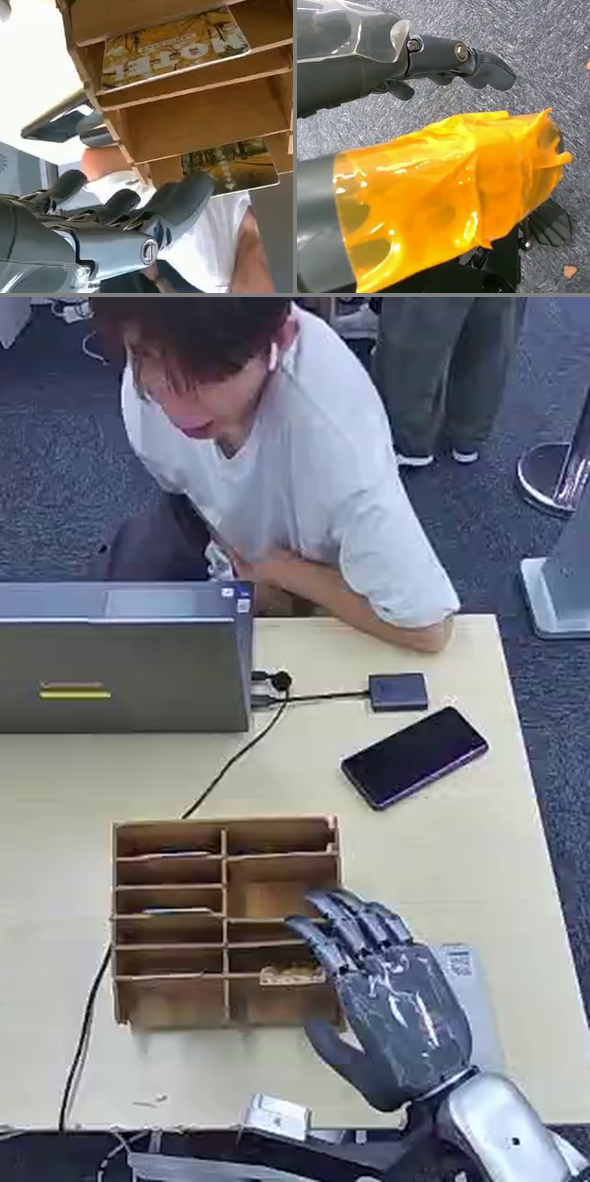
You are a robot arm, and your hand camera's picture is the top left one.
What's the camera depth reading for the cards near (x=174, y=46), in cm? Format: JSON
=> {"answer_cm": 13.4}
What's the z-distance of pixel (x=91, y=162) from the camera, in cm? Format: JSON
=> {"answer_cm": 62.8}
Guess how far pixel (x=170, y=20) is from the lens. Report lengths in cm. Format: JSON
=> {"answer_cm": 14.9}
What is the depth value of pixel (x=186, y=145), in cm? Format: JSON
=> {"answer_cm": 23.3}
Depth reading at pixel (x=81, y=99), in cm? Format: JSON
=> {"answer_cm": 40.1}
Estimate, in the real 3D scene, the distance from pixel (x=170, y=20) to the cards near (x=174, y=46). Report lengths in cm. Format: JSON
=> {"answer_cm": 2.2}
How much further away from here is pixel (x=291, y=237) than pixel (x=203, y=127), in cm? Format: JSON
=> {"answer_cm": 14.3}
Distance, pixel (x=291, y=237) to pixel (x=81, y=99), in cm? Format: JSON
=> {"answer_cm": 27.6}
